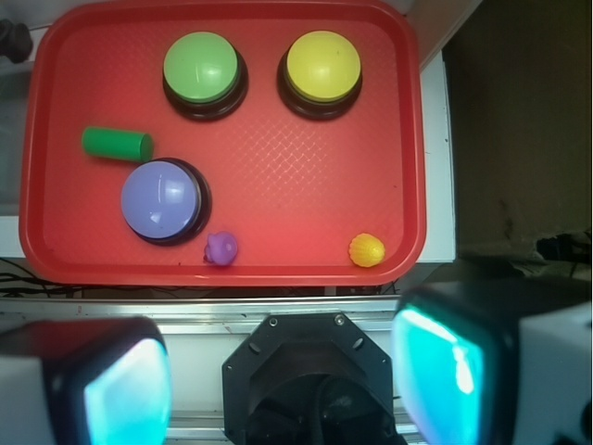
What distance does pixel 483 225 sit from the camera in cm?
30.7

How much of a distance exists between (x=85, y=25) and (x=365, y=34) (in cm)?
30.2

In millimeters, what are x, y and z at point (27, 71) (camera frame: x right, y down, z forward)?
(-288, -176, 312)

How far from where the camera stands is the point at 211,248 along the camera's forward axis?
0.913 ft

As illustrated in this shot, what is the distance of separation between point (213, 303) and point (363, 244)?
6.09 inches

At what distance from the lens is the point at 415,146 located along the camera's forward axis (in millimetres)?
294

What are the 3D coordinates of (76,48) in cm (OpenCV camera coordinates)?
(-22.4, -19.5, 30.9)

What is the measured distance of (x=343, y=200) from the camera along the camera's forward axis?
302mm

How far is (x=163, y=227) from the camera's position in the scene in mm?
274

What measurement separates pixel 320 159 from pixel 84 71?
0.268 metres

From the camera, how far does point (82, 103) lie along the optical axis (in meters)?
0.307

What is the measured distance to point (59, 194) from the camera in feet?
0.991

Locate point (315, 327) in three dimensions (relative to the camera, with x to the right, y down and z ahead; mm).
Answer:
(30, 90, 272)

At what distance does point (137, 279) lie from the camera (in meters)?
0.285

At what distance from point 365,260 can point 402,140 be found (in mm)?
128

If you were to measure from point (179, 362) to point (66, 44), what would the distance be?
362 mm

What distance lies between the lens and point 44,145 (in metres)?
0.302

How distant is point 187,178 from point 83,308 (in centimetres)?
16.8
